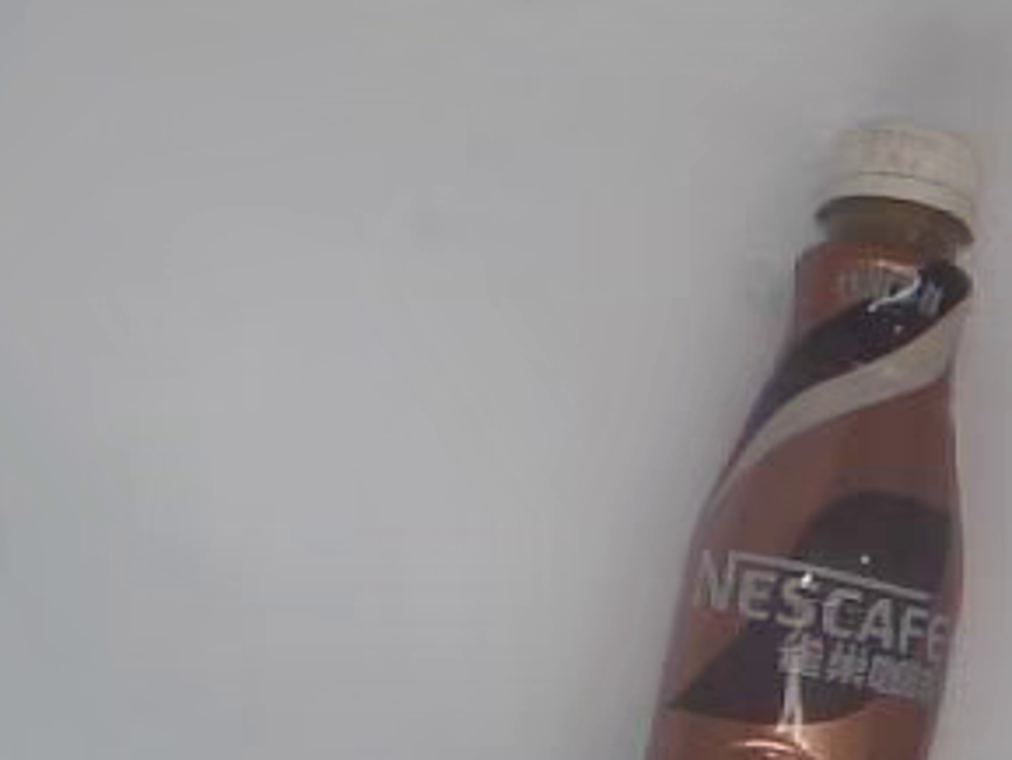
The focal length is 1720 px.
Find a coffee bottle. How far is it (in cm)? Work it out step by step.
Location: (807, 663)
Endpoints: (710, 494), (957, 543)
Span in the image = sqrt((957 - 710)^2 + (543 - 494)^2) = 252 px
True span ≈ 5.1 cm
Depth = focal length * true span / span in the image = 1720 * 5.1 / 252 = 34.8 cm
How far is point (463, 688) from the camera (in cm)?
39.2
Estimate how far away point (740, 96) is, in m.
0.39
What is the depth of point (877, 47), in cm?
39.4
